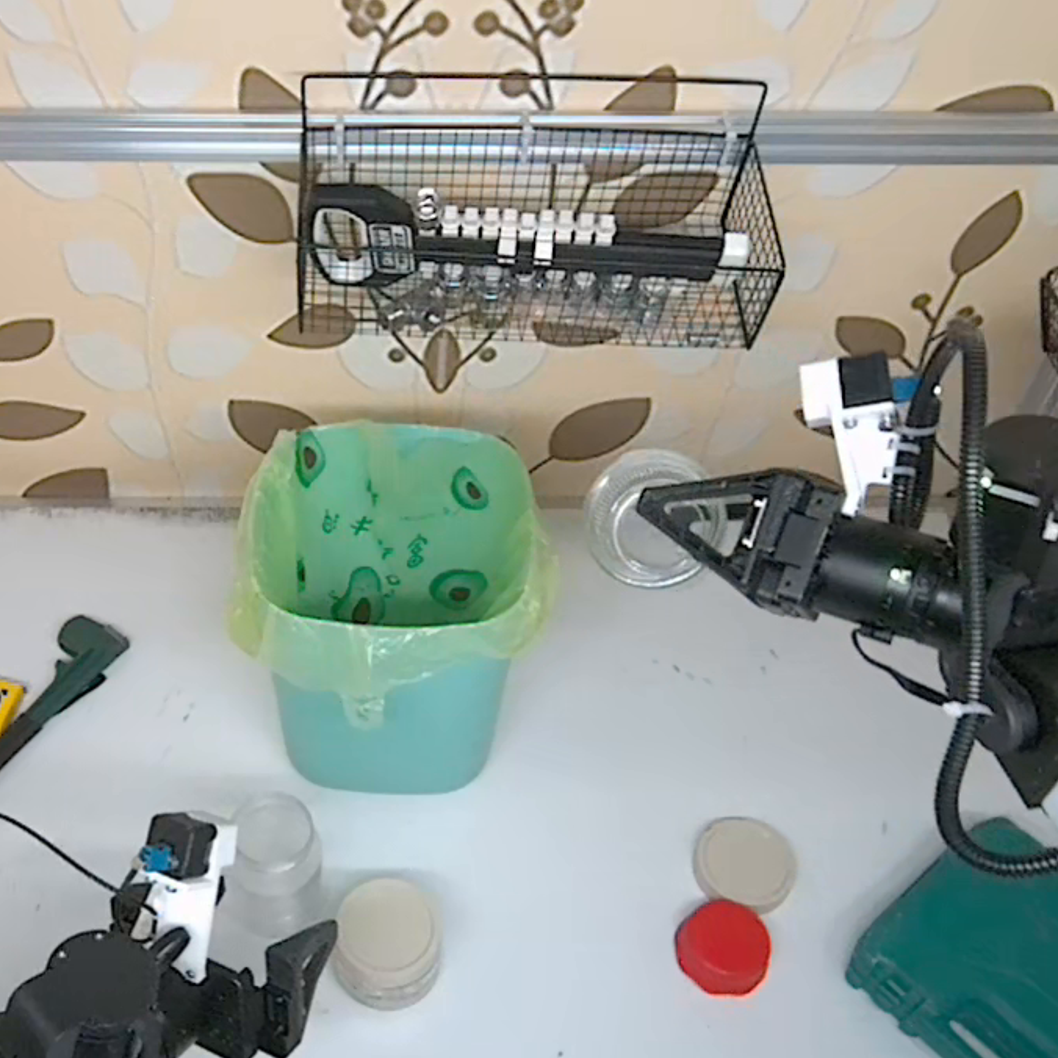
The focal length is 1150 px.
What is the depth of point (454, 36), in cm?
88.6
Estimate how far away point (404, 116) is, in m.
0.934
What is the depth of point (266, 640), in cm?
82.7
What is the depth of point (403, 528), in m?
0.997
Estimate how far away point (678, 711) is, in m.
1.081
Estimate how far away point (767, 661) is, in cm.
109.8
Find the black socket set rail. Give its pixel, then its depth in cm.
(360, 233), 85.4 cm
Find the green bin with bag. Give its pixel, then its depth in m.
(392, 575), 1.043 m
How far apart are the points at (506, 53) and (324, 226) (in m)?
0.213
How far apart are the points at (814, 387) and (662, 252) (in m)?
0.248
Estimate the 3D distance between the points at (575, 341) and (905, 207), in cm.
30.7
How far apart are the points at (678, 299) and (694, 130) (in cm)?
15.6
